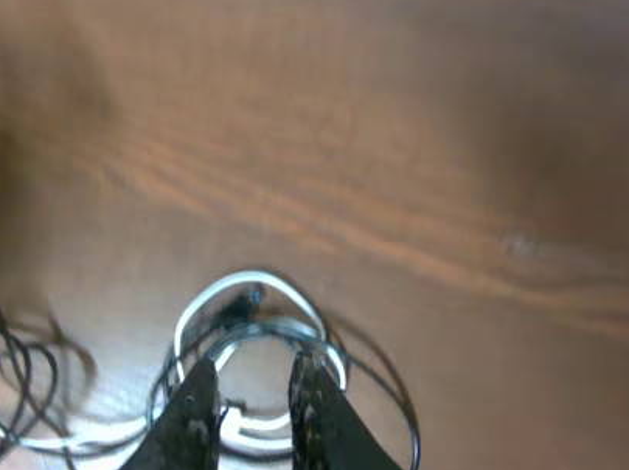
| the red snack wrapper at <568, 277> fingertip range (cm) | not in view |
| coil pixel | <247, 278> |
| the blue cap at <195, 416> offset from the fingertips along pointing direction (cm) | not in this picture |
